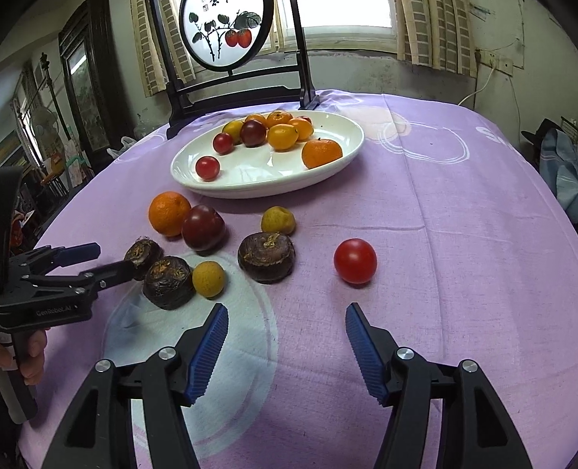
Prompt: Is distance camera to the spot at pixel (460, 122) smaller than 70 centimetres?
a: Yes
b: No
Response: a

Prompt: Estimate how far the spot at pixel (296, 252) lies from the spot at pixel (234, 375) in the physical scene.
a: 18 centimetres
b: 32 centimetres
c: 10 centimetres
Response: c

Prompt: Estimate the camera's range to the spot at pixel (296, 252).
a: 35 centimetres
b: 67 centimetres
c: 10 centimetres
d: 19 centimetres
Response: d

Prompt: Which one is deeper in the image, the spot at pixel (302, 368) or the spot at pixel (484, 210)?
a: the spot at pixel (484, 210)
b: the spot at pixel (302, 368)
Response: a

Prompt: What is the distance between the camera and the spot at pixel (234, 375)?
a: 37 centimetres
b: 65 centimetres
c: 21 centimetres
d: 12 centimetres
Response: d

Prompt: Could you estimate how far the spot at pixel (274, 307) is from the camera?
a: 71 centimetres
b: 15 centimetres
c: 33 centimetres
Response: b

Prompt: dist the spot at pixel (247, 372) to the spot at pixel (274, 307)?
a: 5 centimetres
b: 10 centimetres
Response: a

